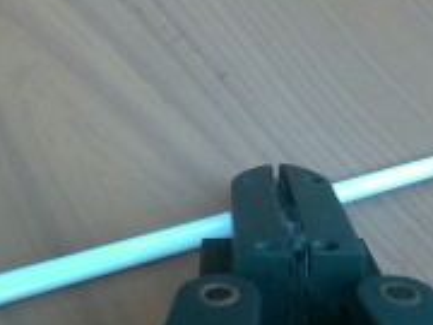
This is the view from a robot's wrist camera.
What's the camera's distance to the chopstick near (23,277)? Reply in plain English. 11.5 cm from the camera.
Can you tell how far the spot at pixel (318,17) is from the camera? Reply in plain English. It's 13.0 cm away.
Which is the closer of the two, the spot at pixel (107,114) or the spot at pixel (381,318)? Reply in plain English. The spot at pixel (381,318) is closest.
From where this photo was taken, how far away is the spot at pixel (415,157)? Reply in plain English. The camera is 12.7 cm from the spot at pixel (415,157).
